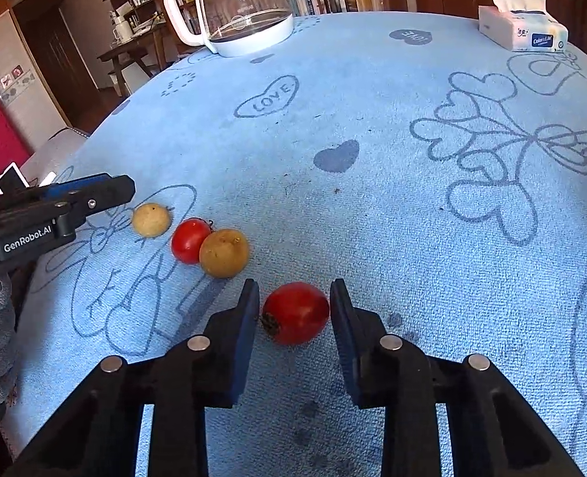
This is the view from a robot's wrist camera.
Distance from the small red tomato at 190,241 to the larger round red fruit at 295,313? Reply in plain English. -> Roughly 8.1 centimeters.
What's the depth of the small round yellow-brown fruit at 151,220 in this frame? Reply in plain English. -> Roughly 19.0 centimeters from the viewpoint.
Tell me how far into the scene the larger round red fruit at 295,313 sits, measured from the camera. Reply in plain English. -> That's 11.8 centimeters.
Pixel 138,72 farther than pixel 246,15 by? Reply in plain English. -> by 209.9 centimeters
How far from the small round yellow-brown fruit at 151,220 is pixel 246,15? Reply in plain English. -> Approximately 36.9 centimeters.
Along the optical axis, what's the offset from pixel 536,212 to pixel 386,67? Reply in plain English. -> Looks like 13.3 centimeters.
Is the distance from the camera to the small red tomato at 190,241 smaller than the distance from the camera to pixel 465,88? Write 1 for yes and 0 for no. -> 1
